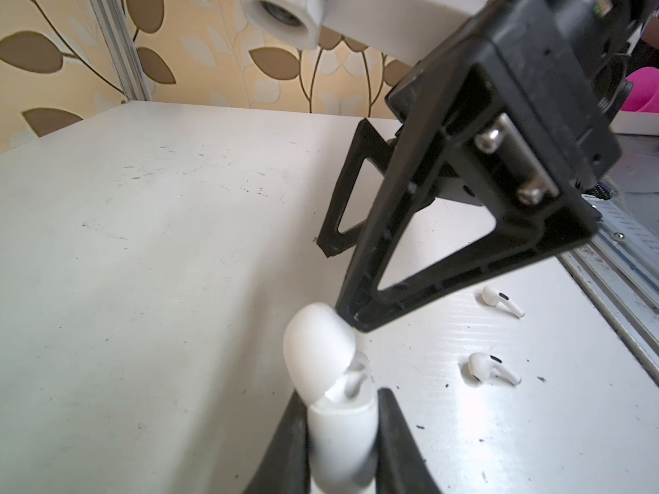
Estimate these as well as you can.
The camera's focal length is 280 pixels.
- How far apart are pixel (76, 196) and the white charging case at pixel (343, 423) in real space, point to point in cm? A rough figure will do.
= 41
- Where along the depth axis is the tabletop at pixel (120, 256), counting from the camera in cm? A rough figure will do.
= 26
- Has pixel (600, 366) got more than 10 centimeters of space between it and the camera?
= yep
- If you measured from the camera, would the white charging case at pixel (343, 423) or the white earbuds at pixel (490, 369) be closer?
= white charging case
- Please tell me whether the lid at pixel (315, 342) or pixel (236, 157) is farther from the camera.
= pixel (236, 157)
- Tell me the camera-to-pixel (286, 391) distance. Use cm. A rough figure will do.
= 17
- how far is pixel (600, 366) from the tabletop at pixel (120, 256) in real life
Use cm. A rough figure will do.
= 39
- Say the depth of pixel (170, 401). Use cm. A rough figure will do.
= 17
